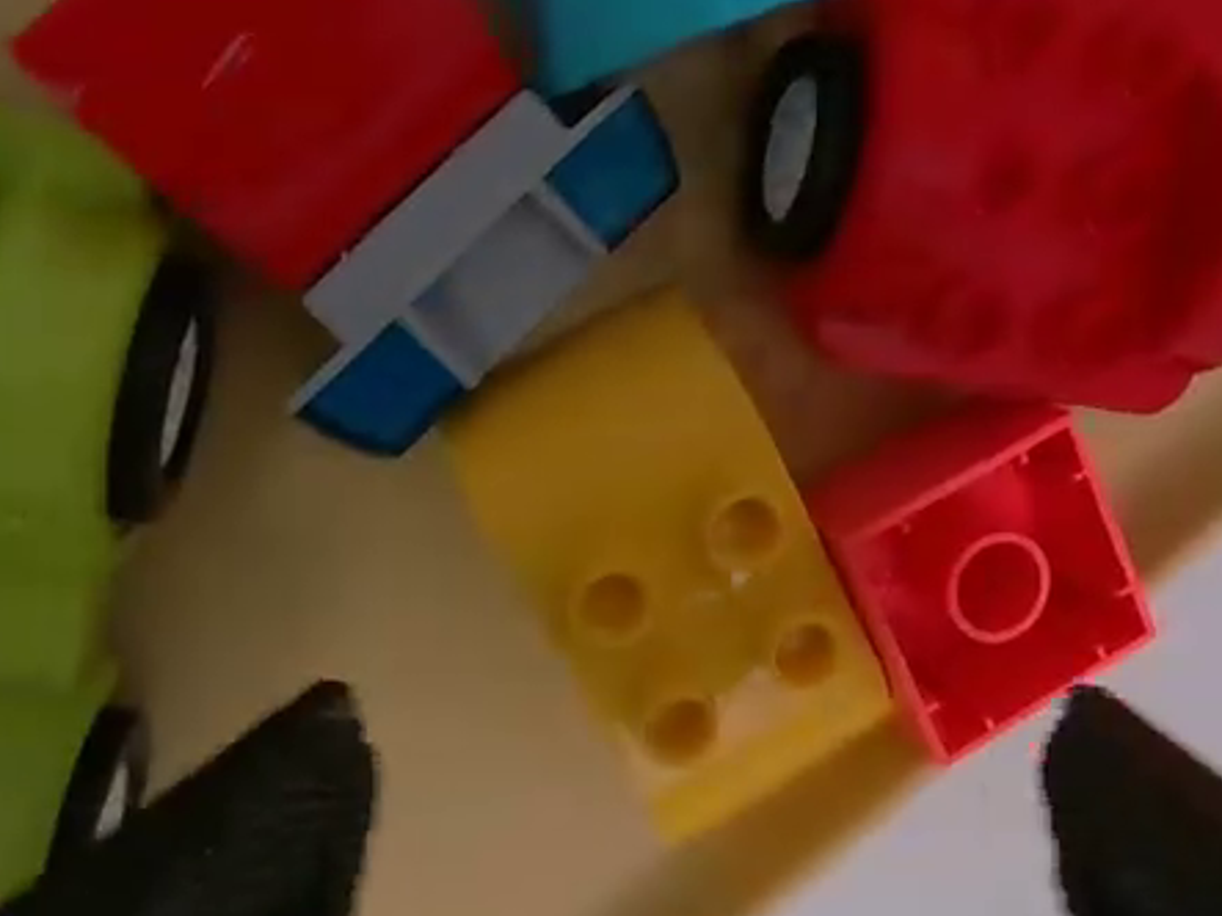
longest side of the yellow curved block located at x=624, y=475:
57 mm.
measured depth of the yellow curved block located at x=624, y=475:
117 mm.
the yellow curved block located at x=624, y=475 - width:
31 mm.
the red sloped block located at x=972, y=539 depth (from camera):
125 mm.
